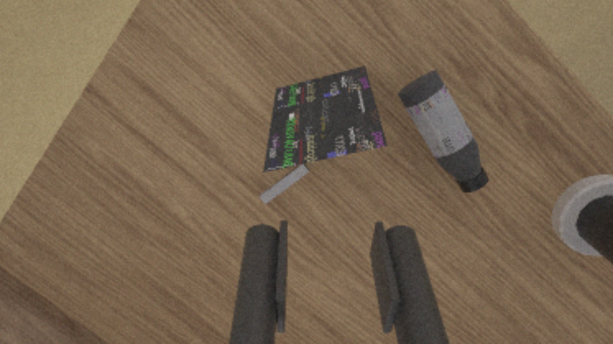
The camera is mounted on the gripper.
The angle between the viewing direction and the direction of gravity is 19°.
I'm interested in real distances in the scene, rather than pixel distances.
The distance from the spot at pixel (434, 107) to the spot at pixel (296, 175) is 6.5 inches.
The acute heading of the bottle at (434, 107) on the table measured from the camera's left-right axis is 56°.
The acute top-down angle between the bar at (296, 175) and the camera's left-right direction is 39°.
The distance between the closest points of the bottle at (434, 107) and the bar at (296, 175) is 4.9 inches.
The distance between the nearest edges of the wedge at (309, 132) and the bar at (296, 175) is 1.4 inches.
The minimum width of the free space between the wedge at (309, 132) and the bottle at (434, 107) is 1.0 inches.
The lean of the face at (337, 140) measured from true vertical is 19°.
